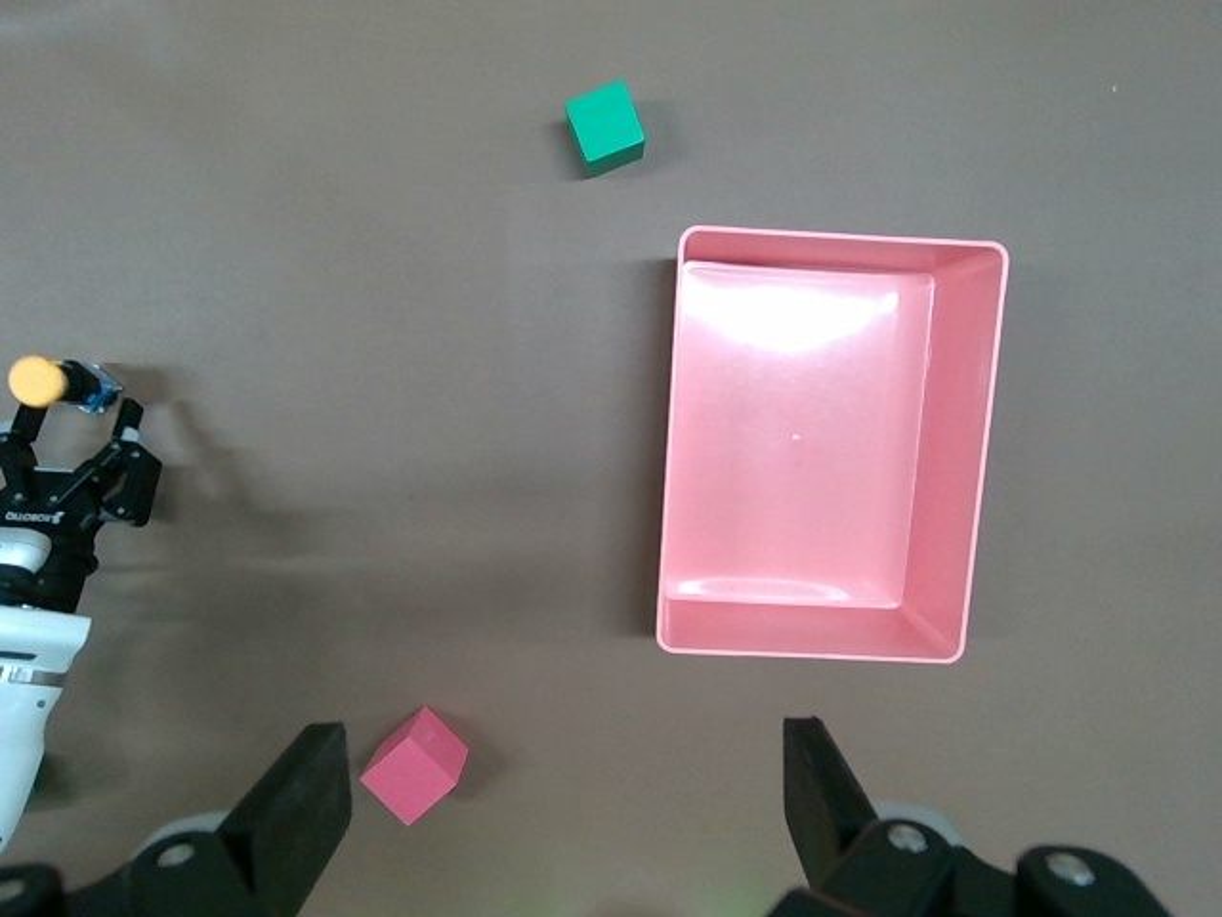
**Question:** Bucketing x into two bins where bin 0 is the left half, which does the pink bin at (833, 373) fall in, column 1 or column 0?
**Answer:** column 1

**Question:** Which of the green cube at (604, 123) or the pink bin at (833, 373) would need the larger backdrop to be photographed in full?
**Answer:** the pink bin

